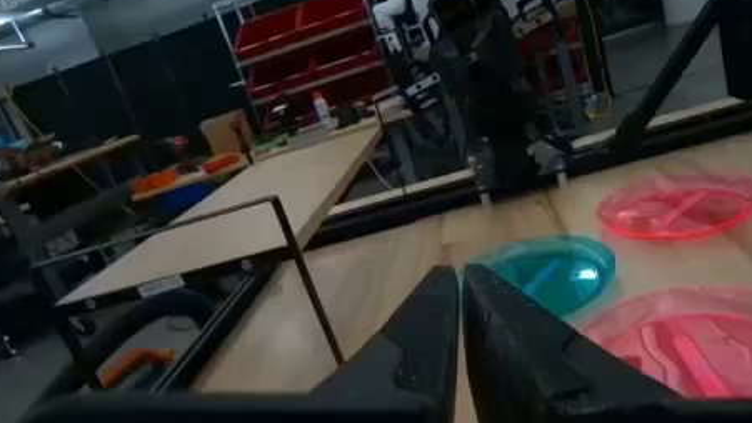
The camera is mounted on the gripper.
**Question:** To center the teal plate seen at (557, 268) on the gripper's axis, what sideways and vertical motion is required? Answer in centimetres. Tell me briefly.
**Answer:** Shift 11.5 cm to the right and 17.1 cm down.

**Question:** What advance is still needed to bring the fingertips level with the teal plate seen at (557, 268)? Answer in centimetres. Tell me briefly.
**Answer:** 34.5 cm from the fingertips.

